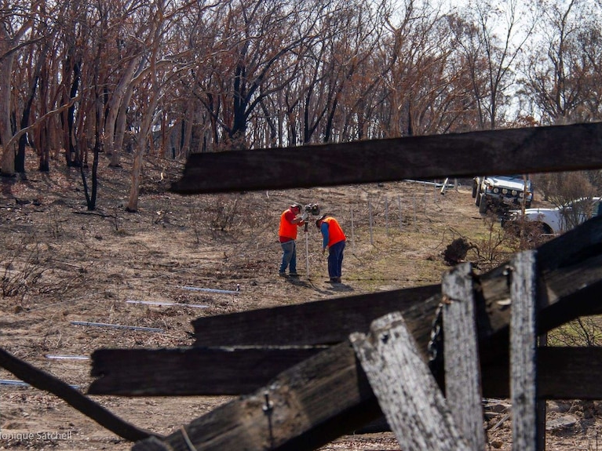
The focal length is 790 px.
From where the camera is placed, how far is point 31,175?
23.5 m

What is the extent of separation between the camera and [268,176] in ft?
7.54

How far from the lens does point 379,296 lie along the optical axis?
2.51 m

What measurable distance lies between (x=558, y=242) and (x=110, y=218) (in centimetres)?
1841

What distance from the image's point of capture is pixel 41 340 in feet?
30.2

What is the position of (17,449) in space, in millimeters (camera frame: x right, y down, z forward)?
(-2084, 1645, 5849)

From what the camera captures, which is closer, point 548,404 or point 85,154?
point 548,404

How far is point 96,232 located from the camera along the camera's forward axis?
1786cm

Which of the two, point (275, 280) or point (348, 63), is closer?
point (275, 280)

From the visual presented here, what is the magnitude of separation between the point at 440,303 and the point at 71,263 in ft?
43.4

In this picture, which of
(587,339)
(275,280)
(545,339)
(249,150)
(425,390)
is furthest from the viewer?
(275,280)

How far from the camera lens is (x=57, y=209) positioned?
775 inches

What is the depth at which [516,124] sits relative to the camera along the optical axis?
146 ft

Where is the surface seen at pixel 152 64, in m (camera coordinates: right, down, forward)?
(-3.76, -4.08, 20.13)

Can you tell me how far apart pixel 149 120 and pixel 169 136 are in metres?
37.4

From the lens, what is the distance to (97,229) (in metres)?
18.2

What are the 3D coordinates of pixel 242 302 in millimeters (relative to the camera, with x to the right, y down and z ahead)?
(-952, 1245, 12819)

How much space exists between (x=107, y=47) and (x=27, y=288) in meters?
18.1

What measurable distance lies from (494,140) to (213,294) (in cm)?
1108

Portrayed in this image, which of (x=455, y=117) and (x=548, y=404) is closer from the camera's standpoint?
(x=548, y=404)

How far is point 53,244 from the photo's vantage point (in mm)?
15849

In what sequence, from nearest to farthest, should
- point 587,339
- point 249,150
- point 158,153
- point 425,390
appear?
point 425,390 → point 249,150 → point 587,339 → point 158,153

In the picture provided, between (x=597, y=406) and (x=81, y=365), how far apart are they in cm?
516
